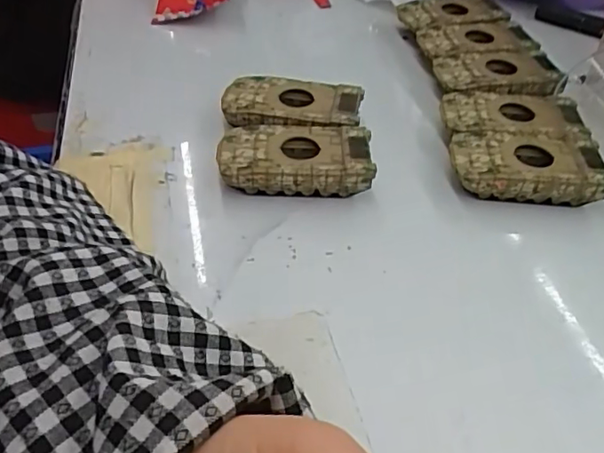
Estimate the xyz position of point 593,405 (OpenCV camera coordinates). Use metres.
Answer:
(0.139, 0.085, 0.271)

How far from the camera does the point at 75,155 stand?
0.383 m

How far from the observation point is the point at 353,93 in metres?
0.404

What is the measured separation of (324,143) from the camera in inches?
14.51

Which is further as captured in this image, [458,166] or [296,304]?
[458,166]

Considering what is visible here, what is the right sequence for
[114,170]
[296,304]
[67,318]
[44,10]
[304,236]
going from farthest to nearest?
[44,10] → [114,170] → [304,236] → [296,304] → [67,318]

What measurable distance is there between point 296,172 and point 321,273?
0.066m

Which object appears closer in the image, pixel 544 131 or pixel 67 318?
pixel 67 318

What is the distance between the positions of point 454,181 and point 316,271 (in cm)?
11.7

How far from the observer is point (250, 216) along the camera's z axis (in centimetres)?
34.7

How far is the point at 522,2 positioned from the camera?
577 millimetres

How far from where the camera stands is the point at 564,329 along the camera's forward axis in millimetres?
300

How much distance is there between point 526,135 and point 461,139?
0.044 meters

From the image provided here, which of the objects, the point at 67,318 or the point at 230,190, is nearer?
the point at 67,318

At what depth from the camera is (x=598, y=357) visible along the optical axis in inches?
11.26

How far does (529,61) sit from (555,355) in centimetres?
26.5

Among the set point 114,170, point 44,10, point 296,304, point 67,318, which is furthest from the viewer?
point 44,10

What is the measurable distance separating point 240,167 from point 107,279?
0.159m

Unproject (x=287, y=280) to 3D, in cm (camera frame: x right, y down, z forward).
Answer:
(-0.8, 3.0, 31.5)

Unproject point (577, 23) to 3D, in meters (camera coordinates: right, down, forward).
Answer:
(0.264, -0.195, 0.544)

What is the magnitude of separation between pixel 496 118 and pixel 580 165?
66 millimetres

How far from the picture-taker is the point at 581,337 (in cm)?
29.5

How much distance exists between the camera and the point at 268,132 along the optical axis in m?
0.370
